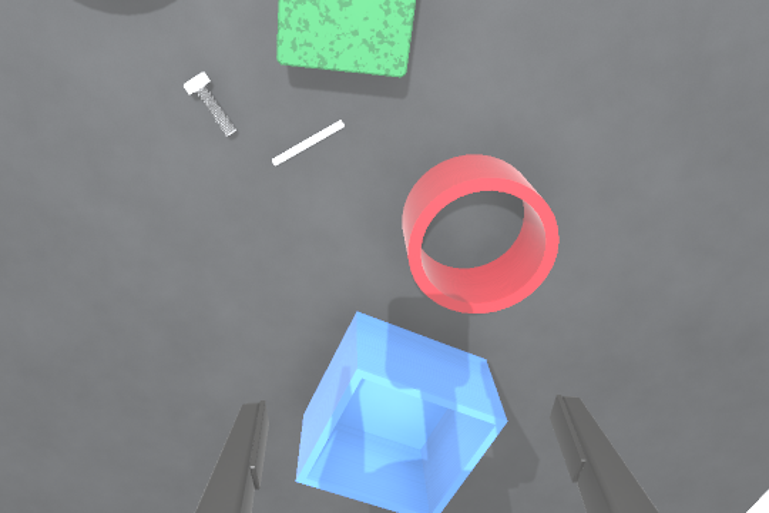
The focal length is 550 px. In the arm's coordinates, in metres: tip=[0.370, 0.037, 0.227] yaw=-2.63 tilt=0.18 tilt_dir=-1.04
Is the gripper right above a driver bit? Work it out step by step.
Driver bit: pixel (308, 143)
Going straight down, the gripper lands at: (375, 141)
Gap right in the picture ≈ -0.043 m
Gap up in the picture ≈ 0.001 m
Picture right, in the arm's axes = (cos(yaw), sin(yaw)) = (cos(-2.63), sin(-2.63)) = (-0.872, -0.490)
Picture up, in the arm's axes = (-sin(yaw), cos(yaw)) = (0.490, -0.872)
Move = gap right × picture right + gap up × picture up = -0.043 × (-0.872, -0.490) + 0.001 × (0.490, -0.872) = (0.038, 0.020) m
New position = tip + move = (0.370, 0.037) + (0.038, 0.020) = (0.408, 0.057) m
Distance to move = √(0.038² + 0.020²) = 0.043 m
Lined up (within 0.02 m)? 0.043 ≥ 0.02, so no
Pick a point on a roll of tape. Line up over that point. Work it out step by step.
Roll of tape: pixel (497, 274)
Going straight down, the gripper lands at: (375, 141)
Gap right in the picture ≈ 0.083 m
Gap up in the picture ≈ -0.088 m
Picture right, in the arm's axes = (cos(yaw), sin(yaw)) = (cos(-2.63), sin(-2.63)) = (-0.872, -0.490)
Picture up, in the arm's axes = (-sin(yaw), cos(yaw)) = (0.490, -0.872)
Move = gap right × picture right + gap up × picture up = 0.083 × (-0.872, -0.490) + (-0.088) × (0.490, -0.872) = (-0.115, 0.036) m
New position = tip + move = (0.370, 0.037) + (-0.115, 0.036) = (0.255, 0.073) m
Distance to move = √((-0.115)² + 0.036²) = 0.121 m
Lined up already (within 0.02 m)? 0.121 ≥ 0.02, so no
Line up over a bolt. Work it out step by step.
Bolt: pixel (210, 101)
Going straight down, the gripper lands at: (375, 141)
Gap right in the picture ≈ -0.100 m
Gap up in the picture ≈ 0.029 m
Picture right, in the arm's axes = (cos(yaw), sin(yaw)) = (cos(-2.63), sin(-2.63)) = (-0.872, -0.490)
Picture up, in the arm's axes = (-sin(yaw), cos(yaw)) = (0.490, -0.872)
Move = gap right × picture right + gap up × picture up = -0.100 × (-0.872, -0.490) + 0.029 × (0.490, -0.872) = (0.101, 0.024) m
New position = tip + move = (0.370, 0.037) + (0.101, 0.024) = (0.471, 0.061) m
Distance to move = √(0.101² + 0.024²) = 0.104 m
Lined up already (within 0.02 m)? 0.104 ≥ 0.02, so no
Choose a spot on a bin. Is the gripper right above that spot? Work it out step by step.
Bin: pixel (396, 428)
Going straight down, the gripper lands at: (375, 141)
Gap right in the picture ≈ 0.017 m
Gap up in the picture ≈ -0.240 m
Picture right, in the arm's axes = (cos(yaw), sin(yaw)) = (cos(-2.63), sin(-2.63)) = (-0.872, -0.490)
Picture up, in the arm's axes = (-sin(yaw), cos(yaw)) = (0.490, -0.872)
Move = gap right × picture right + gap up × picture up = 0.017 × (-0.872, -0.490) + (-0.240) × (0.490, -0.872) = (-0.132, 0.201) m
New position = tip + move = (0.370, 0.037) + (-0.132, 0.201) = (0.238, 0.238) m
Distance to move = √((-0.132)² + 0.201²) = 0.240 m
Lined up (within 0.02 m)? 0.240 ≥ 0.02, so no
